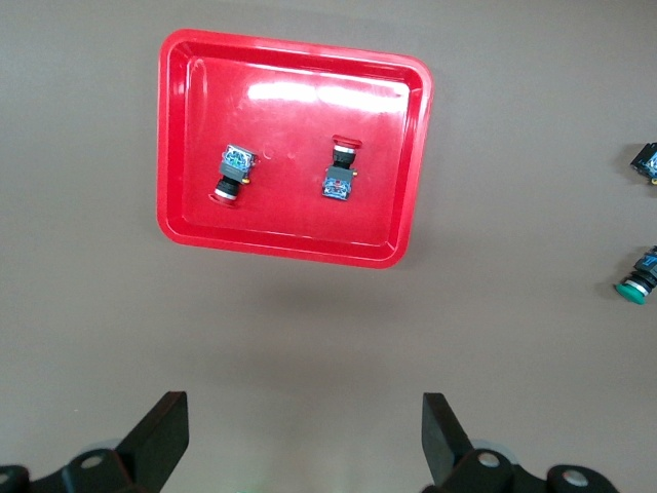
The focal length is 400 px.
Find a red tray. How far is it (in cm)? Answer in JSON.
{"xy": [274, 98], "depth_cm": 51.0}
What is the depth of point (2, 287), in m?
0.58
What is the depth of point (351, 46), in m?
0.49
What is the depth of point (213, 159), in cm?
53.1
